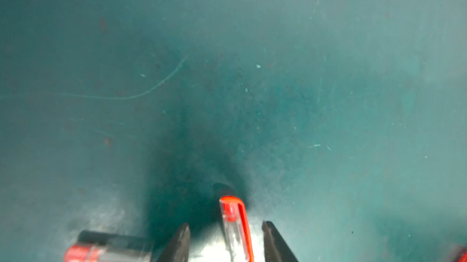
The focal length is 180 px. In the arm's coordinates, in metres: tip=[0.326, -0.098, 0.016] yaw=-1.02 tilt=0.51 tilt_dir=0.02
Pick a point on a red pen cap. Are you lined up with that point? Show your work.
Red pen cap: at (237, 227)
Spot straight below the gripper: (224, 230)
Offset right in the image ≈ 0.008 m
Offset up in the image ≈ 0.001 m
Image right, in the arm's axes = (cos(yaw), sin(yaw)) = (cos(-1.02), sin(-1.02)) = (0.523, -0.852)
Image up, in the arm's axes = (-sin(yaw), cos(yaw)) = (0.852, 0.523)
Move = offset right * image right + offset up * image up = 0.008 * (0.523, -0.852) + 0.001 * (0.852, 0.523) = (0.005, -0.006) m
Goal = tip + move = (0.326, -0.098) + (0.005, -0.006) = (0.331, -0.104) m
Distance to move = sqrt(0.005^2 + (-0.006)^2) = 0.008 m
Lined up (within 0.02 m)? 0.008 < 0.02, so yes
